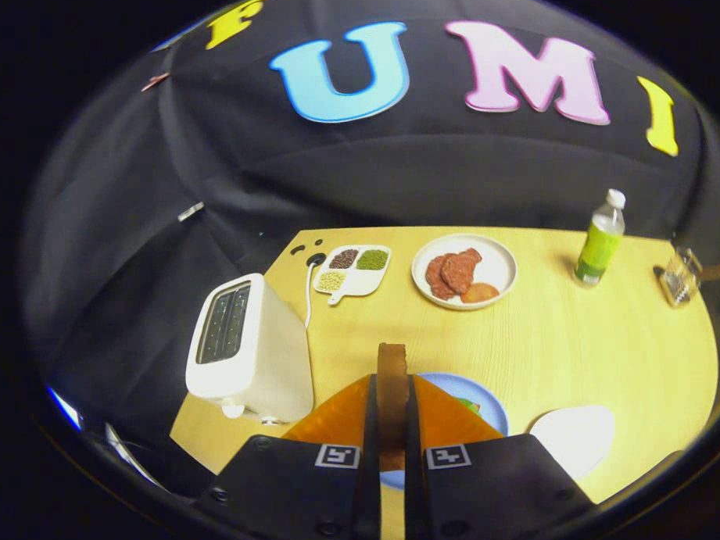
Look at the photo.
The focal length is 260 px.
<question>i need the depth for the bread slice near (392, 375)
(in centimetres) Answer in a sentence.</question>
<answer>From the viewpoint of this photo, the bread slice near (392, 375) is 12.2 cm away.</answer>
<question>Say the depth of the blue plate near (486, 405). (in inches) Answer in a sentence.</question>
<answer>In this image, the depth of the blue plate near (486, 405) is roughly 10.1 in.</answer>
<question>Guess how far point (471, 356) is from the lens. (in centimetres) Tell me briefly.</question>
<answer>Point (471, 356) has a depth from the camera of 33.8 cm.</answer>
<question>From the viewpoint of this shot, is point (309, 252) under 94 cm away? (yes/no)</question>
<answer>yes</answer>
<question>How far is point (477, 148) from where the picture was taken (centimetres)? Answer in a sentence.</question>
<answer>In this image, the depth of point (477, 148) is roughly 46.0 cm.</answer>
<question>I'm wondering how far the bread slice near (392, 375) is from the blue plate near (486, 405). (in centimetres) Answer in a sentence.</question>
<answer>The distance of the blue plate near (486, 405) from the bread slice near (392, 375) is about 23.8 cm.</answer>
